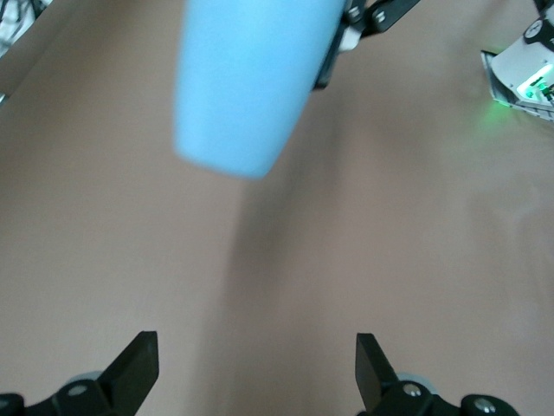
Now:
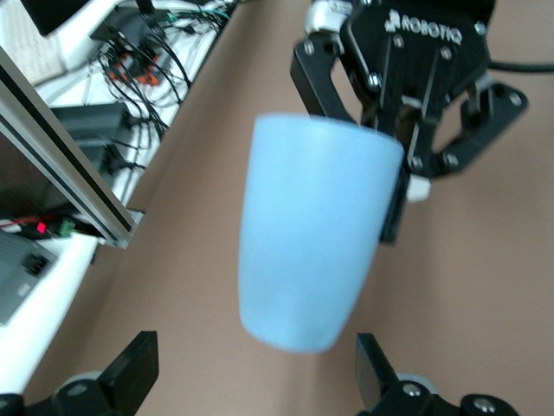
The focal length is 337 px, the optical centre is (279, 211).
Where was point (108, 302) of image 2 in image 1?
out of view
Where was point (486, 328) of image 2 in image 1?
[368, 242]
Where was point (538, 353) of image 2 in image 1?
[405, 263]
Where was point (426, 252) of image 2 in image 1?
[324, 174]
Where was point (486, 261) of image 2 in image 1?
[374, 186]
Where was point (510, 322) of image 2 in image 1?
[387, 238]
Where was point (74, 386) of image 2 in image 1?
on the gripper
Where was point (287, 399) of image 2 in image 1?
[174, 301]
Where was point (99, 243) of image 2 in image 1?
out of view
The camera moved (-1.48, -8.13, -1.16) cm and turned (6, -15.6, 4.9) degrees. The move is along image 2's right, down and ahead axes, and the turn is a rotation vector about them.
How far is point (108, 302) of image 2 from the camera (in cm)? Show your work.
In image 1: out of view, so can't triangulate
Depth: about 50.2 cm
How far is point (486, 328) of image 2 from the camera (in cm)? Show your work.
In image 1: (368, 242)
Lens distortion: small
Without the rotation = (368, 242) rotated by (-6, 15.6, -4.9) degrees = (483, 271)
Shift in y = 271 - 328 = -57 px
Pixels from centre = 271 - 211 = 60 px
Depth = (focal length * move down - pixels from centre * move ahead) / shift = (337 * (-8.13) - 60 * (-1.16)) / (-57) = (-2739.81 - (-69.6)) / (-57) = -2670.21 / (-57) = 46.8 cm
